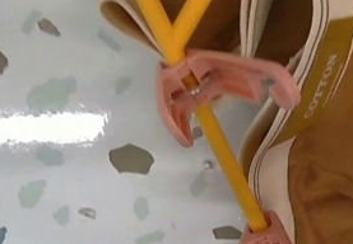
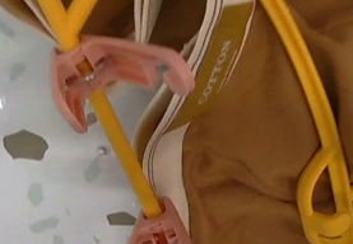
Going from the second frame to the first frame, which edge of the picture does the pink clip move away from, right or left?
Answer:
left
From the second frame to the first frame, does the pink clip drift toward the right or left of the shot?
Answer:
right
